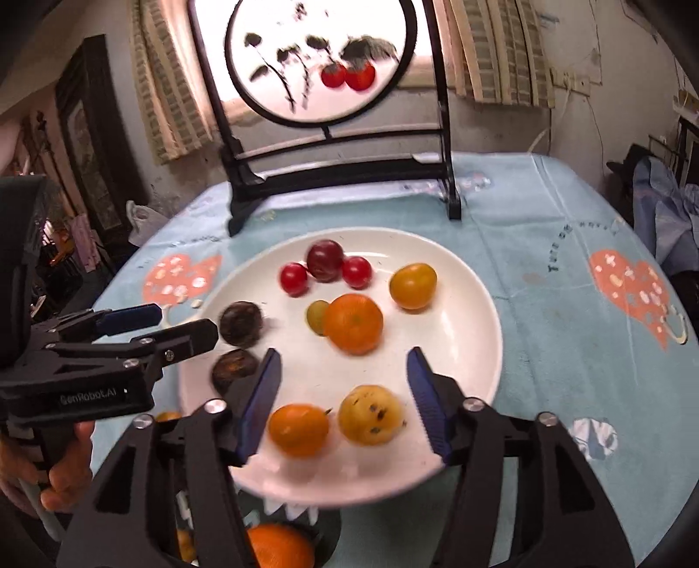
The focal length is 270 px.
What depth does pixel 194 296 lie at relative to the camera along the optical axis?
30.6 cm

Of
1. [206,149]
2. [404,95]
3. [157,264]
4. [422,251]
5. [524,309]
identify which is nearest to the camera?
[524,309]

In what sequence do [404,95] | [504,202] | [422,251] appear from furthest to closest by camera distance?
[404,95] → [504,202] → [422,251]

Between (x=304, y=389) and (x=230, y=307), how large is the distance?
9.3cm

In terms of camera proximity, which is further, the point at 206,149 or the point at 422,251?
the point at 206,149

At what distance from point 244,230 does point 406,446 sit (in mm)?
373

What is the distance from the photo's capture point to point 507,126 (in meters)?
0.722

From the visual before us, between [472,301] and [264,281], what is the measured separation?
0.667 feet

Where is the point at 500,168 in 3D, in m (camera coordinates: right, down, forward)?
(0.290, -0.219, 0.410)

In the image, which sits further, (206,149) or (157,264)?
(206,149)

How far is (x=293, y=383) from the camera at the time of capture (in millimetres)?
195

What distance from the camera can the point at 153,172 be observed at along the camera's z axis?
113.0 centimetres

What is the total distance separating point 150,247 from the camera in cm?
43.7

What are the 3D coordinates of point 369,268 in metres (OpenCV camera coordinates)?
(0.021, -0.016, 0.247)

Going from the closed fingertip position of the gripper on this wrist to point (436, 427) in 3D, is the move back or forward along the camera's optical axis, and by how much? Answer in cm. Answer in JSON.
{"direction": "back", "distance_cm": 5.5}

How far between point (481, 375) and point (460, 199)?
0.284 m

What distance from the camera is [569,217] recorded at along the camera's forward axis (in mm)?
262

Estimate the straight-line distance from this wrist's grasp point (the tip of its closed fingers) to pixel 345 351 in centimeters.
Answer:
8.1

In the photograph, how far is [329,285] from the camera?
26.8 cm

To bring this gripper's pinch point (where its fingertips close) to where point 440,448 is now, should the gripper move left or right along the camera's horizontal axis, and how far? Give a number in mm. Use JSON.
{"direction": "right", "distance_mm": 28}

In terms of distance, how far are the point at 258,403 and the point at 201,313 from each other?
0.185 meters

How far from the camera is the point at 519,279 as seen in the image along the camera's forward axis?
0.716 ft

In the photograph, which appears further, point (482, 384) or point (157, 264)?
point (157, 264)

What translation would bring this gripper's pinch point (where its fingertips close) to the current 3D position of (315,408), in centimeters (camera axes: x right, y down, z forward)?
(-2.0, 3.9, 2.2)

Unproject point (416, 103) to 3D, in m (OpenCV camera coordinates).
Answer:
(0.250, -0.639, 0.766)

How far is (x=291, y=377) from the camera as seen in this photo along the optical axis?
7.86 inches

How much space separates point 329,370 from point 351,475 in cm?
8.4
